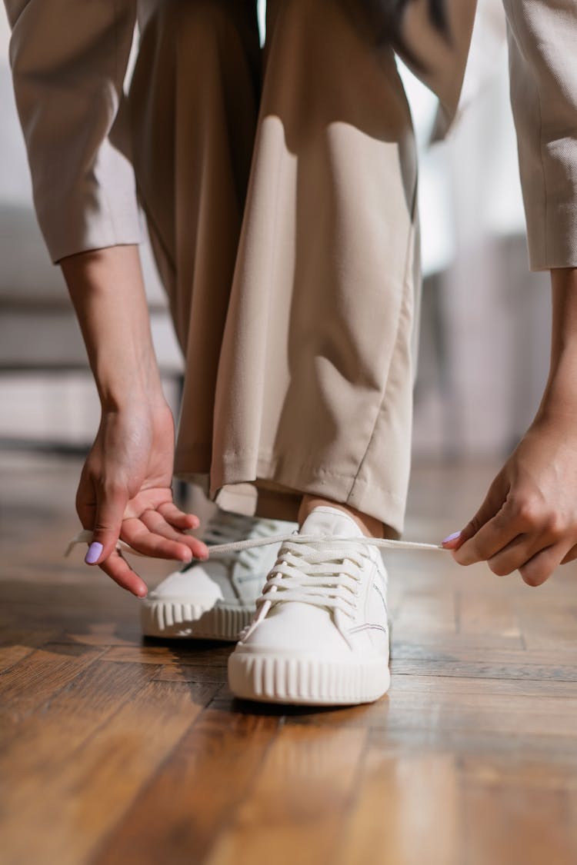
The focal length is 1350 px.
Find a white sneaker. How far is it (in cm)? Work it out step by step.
Location: (318, 621)
Endpoints: (289, 703), (353, 520)
Apparent span = sqrt((353 - 289)^2 + (703 - 520)^2) = 194 px
Real span ≈ 12.6 cm
Depth = focal length * real span / apparent span = 1350 * 12.6 / 194 = 87.7 cm
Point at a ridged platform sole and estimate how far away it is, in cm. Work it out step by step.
Location: (306, 680)
Endpoints: (228, 677), (389, 683)
Apparent span = sqrt((389 - 228)^2 + (683 - 677)^2) = 161 px
Real span ≈ 10.2 cm
Depth = focal length * real span / apparent span = 1350 * 10.2 / 161 = 85.5 cm
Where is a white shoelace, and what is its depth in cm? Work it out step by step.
Location: (271, 540)
Endpoints: (69, 542), (440, 545)
Apparent span = sqrt((440 - 69)^2 + (545 - 542)^2) = 371 px
Real span ≈ 26.5 cm
Depth = focal length * real span / apparent span = 1350 * 26.5 / 371 = 96.4 cm
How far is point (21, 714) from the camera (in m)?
0.851
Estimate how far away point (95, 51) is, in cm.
100.9
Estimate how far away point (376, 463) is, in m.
0.977
